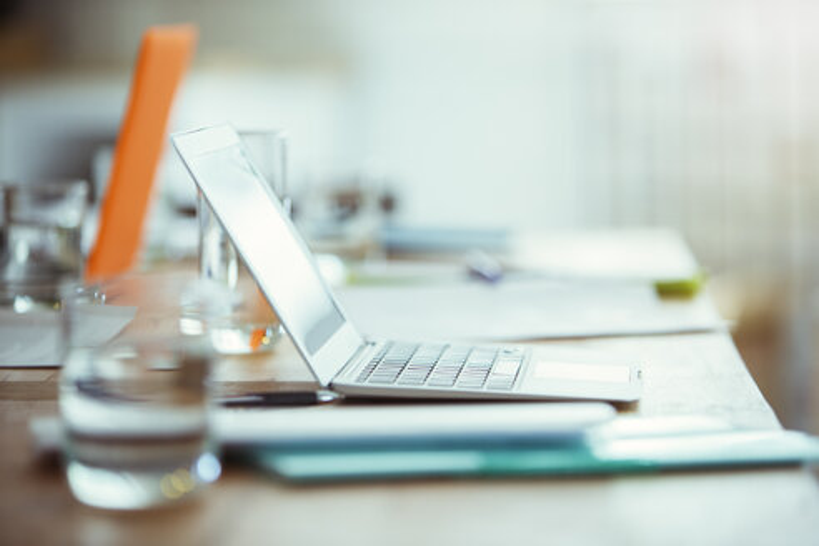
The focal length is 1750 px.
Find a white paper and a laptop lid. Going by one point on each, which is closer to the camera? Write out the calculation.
White paper: at (521, 310), depth: about 150.5 cm
Laptop lid: at (268, 248), depth: about 119.6 cm
Compare the depths: 119.6 < 150.5
Closer to the camera: laptop lid
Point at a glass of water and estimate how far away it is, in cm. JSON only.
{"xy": [230, 267], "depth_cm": 133.1}
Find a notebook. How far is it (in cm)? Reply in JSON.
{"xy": [345, 338], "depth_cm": 123.3}
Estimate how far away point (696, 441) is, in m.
1.04
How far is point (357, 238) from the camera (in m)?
1.87
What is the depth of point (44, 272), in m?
1.49
